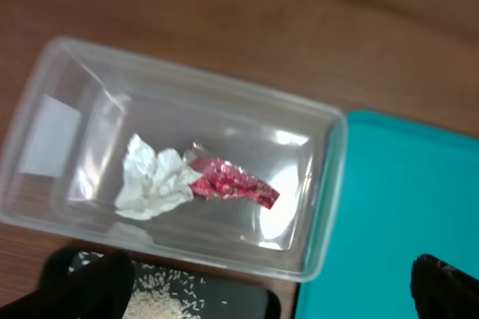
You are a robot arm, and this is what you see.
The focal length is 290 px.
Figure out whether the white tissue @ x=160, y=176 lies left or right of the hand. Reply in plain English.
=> To bring the tool in line with the white tissue @ x=160, y=176, nudge it left.
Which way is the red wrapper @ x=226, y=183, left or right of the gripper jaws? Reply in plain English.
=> Relative to the end effector, the red wrapper @ x=226, y=183 falls on the left.
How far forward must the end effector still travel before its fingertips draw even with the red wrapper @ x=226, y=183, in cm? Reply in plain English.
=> Looking down the gripper's axis, the fingertips are behind the red wrapper @ x=226, y=183 by 24.1 cm.
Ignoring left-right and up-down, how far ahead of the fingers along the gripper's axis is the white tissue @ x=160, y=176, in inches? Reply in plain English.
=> Counting only the direction the gripper points, the white tissue @ x=160, y=176 is ahead of the jaw tips by 8.9 in.
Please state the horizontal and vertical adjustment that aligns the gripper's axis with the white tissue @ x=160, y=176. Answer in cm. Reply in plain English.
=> To line the gripper up with the white tissue @ x=160, y=176 in its own frame, it should move 13.2 cm left and 9.2 cm down.
